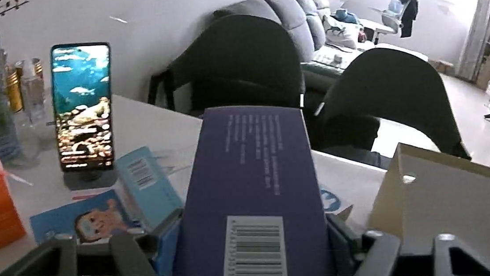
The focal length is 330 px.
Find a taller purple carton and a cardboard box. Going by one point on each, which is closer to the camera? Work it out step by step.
Taller purple carton: at (252, 246), depth ~ 11.1 cm
Cardboard box: at (478, 197), depth ~ 31.1 cm
Compare the depths: 11.1 < 31.1
Closer to the camera: taller purple carton
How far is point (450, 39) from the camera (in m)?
4.023
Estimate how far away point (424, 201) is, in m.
0.310
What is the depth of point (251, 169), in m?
0.141
